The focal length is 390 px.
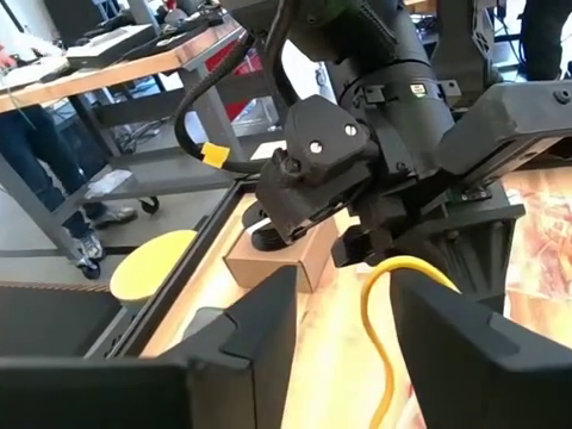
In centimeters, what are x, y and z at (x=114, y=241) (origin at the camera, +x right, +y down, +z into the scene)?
(-104.1, 16.5, 243.1)

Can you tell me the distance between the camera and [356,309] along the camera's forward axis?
0.403m

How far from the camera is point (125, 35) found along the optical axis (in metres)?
1.237

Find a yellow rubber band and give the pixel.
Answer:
[367, 308]

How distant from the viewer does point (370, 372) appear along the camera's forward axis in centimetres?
34.3

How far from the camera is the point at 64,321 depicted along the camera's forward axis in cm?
195.6

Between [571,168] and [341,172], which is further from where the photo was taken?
[571,168]

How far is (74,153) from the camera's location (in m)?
2.172

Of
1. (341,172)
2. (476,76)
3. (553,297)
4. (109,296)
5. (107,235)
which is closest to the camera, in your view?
(341,172)

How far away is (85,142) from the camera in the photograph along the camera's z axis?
225.6cm

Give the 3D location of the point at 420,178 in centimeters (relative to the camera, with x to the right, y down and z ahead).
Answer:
(6.2, -1.7, 17.5)

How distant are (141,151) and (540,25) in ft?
7.516

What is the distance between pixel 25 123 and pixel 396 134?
2218 millimetres

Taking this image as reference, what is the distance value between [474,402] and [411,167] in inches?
5.05

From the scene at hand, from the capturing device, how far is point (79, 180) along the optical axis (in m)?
2.175

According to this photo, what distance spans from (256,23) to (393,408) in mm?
299

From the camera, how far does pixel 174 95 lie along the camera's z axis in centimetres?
201.7

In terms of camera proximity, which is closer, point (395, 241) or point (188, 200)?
point (395, 241)
